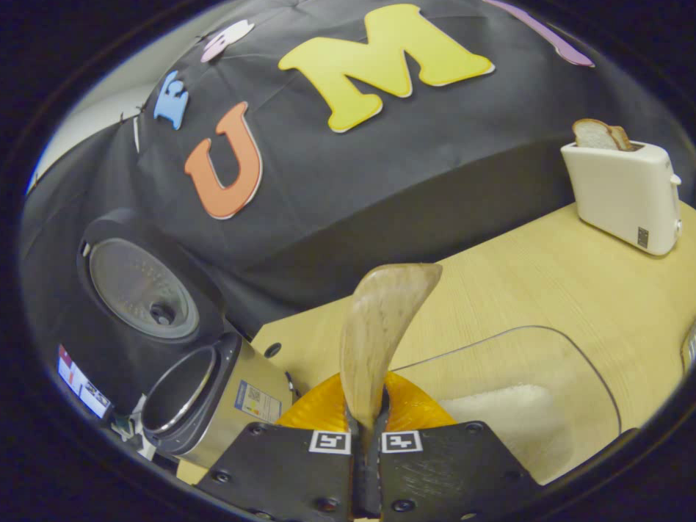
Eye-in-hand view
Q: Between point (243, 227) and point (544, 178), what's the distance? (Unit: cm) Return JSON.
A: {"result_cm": 79.8}
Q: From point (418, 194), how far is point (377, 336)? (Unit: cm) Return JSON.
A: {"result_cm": 46.4}
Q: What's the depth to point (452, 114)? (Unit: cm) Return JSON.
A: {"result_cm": 36.2}
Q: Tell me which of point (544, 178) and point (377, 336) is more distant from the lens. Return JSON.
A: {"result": "point (544, 178)"}
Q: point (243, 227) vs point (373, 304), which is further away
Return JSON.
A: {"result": "point (243, 227)"}
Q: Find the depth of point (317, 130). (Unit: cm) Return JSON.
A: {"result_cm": 46.8}
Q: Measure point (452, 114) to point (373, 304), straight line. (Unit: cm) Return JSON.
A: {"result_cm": 48.7}
